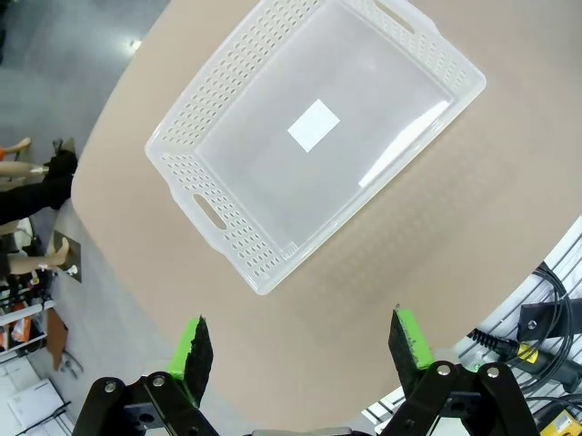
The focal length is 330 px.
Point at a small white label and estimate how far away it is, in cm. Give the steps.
Location: (314, 124)
Endpoints: (296, 141), (329, 109)
Size in the image = √((329 - 296)² + (141 - 109)²) = 46 px
Real size ≈ 5.1 cm
Distance from the camera = focal length × real size / size in the image = 330 × 5.1 / 46 = 36.6 cm
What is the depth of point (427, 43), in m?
0.25
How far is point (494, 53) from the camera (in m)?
0.27
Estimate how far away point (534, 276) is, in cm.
39.6
